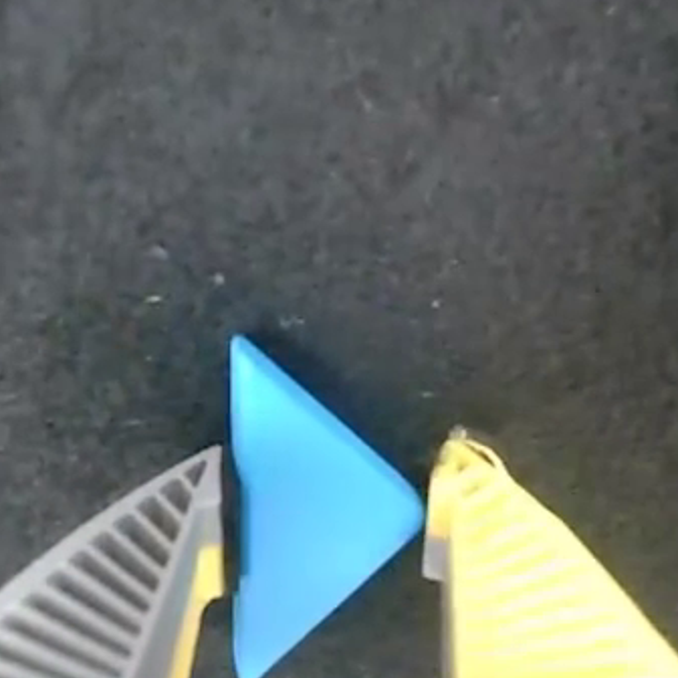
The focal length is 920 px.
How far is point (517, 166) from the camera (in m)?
0.100
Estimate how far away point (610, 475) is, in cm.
11.8
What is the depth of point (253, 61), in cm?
9.4
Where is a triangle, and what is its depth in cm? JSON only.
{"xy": [309, 507], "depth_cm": 10.9}
